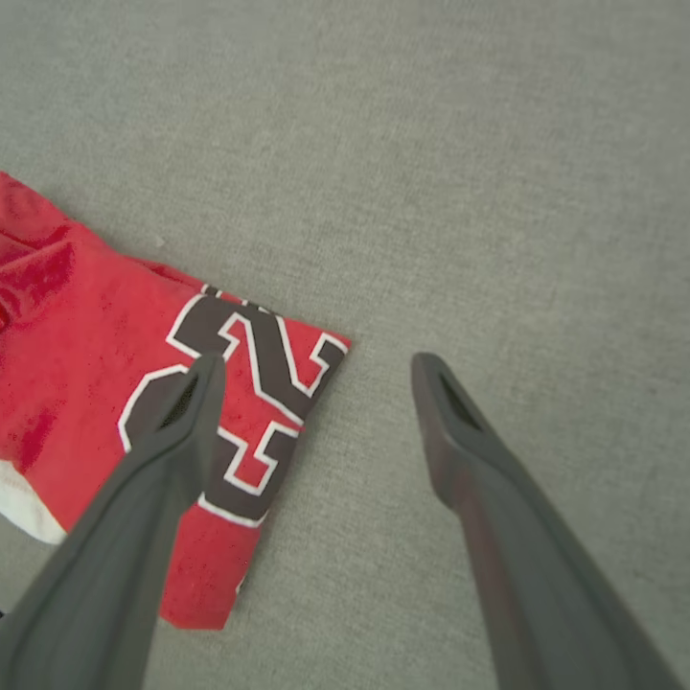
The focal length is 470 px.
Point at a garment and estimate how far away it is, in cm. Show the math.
Pixel: (83, 383)
Opposite edges: (20, 528), (149, 261)
Size in the image = √((149 - 20)² + (528 - 261)²) = 297 px
Physical size ≈ 14.7 cm
Depth = focal length × physical size / size in the image = 470 × 14.7 / 297 = 23.3 cm
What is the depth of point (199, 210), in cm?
25.3
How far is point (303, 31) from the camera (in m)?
0.27
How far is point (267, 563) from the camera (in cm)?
21.4
